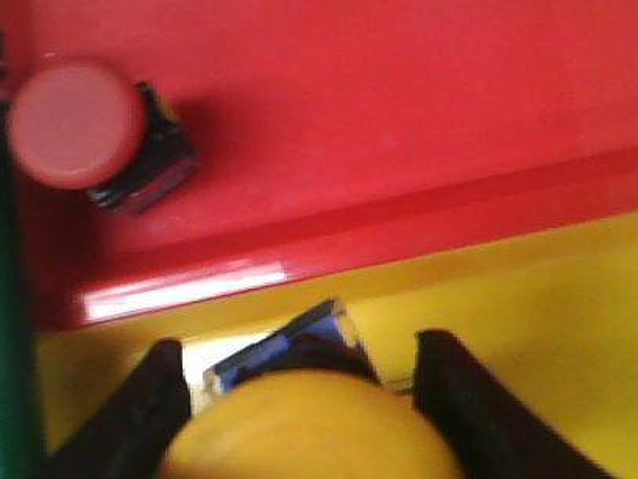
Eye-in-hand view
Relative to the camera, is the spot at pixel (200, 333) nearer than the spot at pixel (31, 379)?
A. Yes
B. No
B
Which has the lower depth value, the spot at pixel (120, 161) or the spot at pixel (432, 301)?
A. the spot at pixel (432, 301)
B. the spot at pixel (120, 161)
B
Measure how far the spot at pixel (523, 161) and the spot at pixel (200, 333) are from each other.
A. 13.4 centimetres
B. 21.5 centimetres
A
